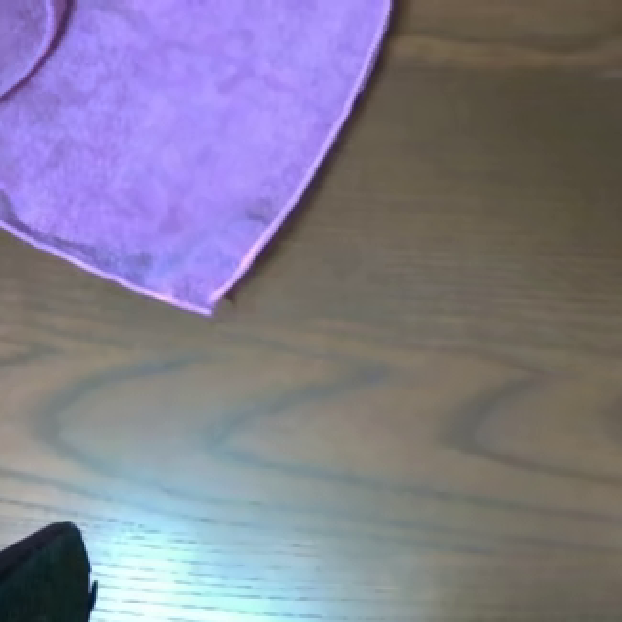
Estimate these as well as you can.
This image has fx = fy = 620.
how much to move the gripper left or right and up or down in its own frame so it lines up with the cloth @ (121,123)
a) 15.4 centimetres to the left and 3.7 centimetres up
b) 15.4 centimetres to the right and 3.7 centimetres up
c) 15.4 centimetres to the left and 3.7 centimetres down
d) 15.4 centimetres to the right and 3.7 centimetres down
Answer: a
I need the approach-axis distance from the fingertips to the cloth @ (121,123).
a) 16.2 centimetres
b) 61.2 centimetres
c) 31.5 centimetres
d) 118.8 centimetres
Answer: c
